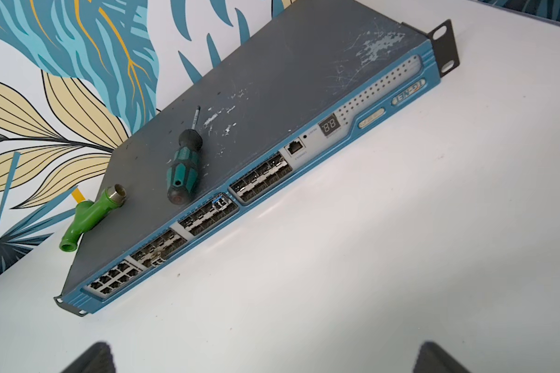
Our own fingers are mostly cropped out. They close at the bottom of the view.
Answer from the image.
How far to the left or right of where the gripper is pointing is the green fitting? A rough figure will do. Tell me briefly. 9 inches to the left, approximately.
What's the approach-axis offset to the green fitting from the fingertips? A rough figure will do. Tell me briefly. 11 inches along the approach axis.
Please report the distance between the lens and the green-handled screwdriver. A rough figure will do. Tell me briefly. Close to 12 inches.
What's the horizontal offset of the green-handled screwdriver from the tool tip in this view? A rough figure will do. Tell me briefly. About 3 inches to the left.
